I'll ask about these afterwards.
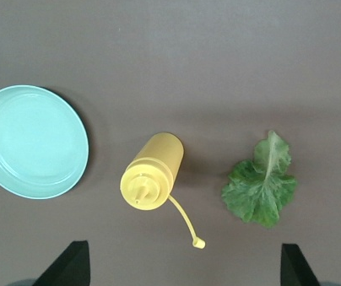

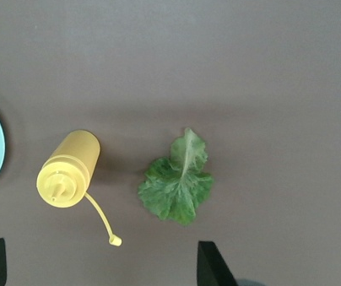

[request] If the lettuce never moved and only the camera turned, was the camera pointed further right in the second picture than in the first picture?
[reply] yes
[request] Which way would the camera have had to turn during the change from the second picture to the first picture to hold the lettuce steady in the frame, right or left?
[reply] right
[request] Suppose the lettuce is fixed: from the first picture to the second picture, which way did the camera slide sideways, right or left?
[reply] right
